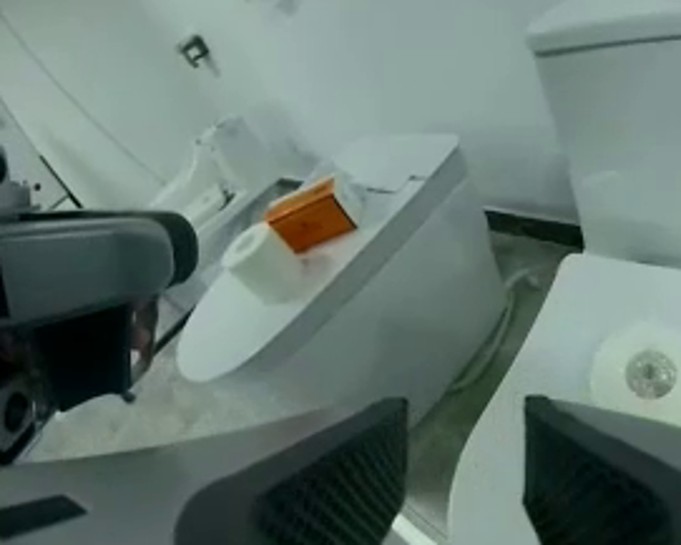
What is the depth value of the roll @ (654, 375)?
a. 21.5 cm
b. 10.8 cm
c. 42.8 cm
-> a
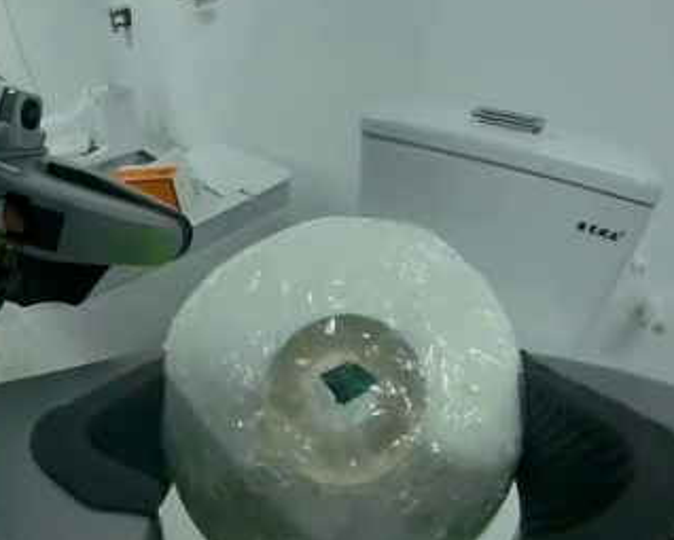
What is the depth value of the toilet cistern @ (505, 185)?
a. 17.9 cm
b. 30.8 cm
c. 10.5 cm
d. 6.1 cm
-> b
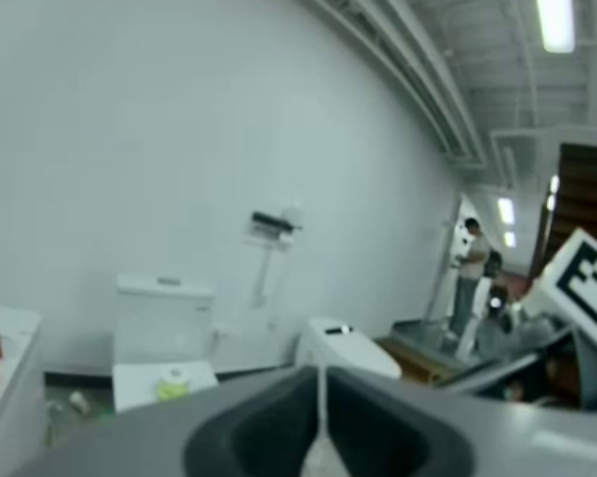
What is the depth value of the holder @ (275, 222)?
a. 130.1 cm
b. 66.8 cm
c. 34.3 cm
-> a
